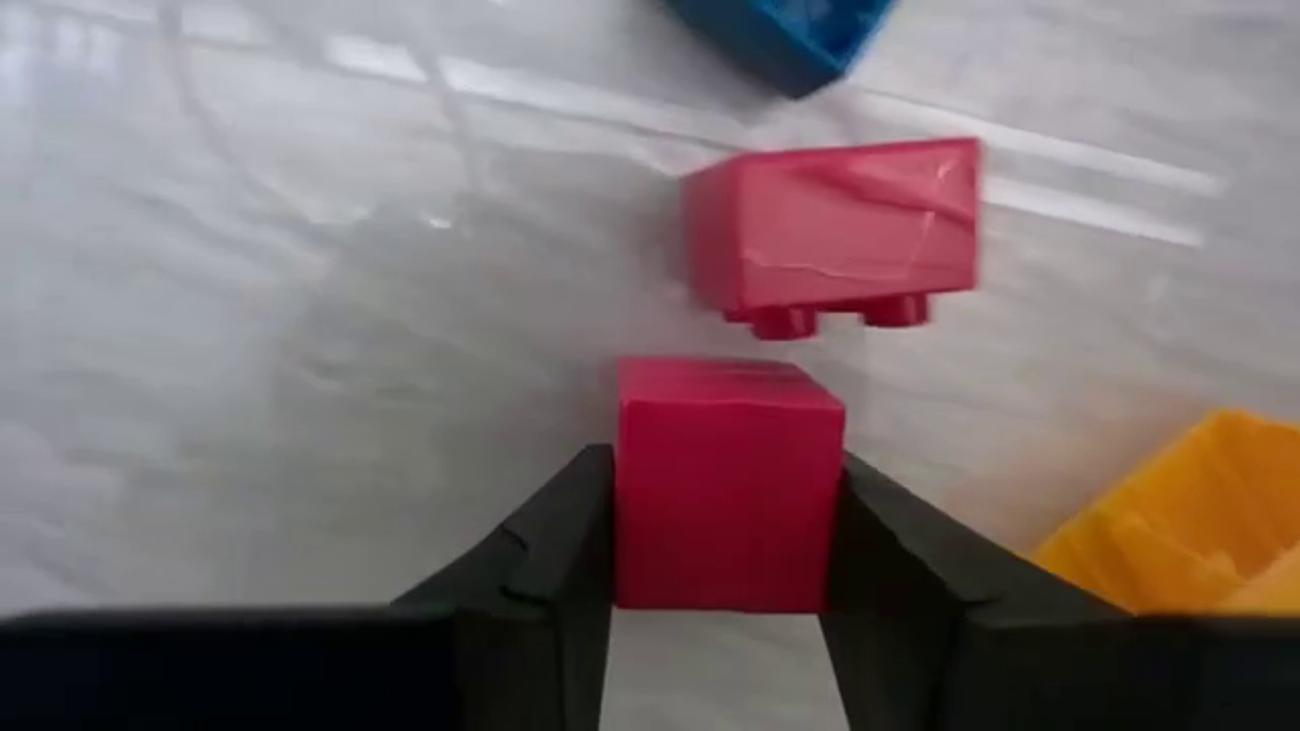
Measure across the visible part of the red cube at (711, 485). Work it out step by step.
True size ≈ 2.9 cm
Opposite edges: (617, 482), (836, 490)
Size in pixels = √((836 - 617)² + (490 - 482)²) = 219 px
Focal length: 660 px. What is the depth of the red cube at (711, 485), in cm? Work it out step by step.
Distance = focal length × true size / size in pixels = 660 × 2.9 / 219 = 8.7 cm
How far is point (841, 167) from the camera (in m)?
0.08
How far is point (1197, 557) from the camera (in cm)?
10.7
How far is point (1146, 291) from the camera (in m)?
0.12
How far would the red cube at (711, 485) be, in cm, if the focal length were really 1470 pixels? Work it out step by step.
Distance = focal length × true size / size in pixels = 1470 × 2.9 / 219 = 19.5 cm
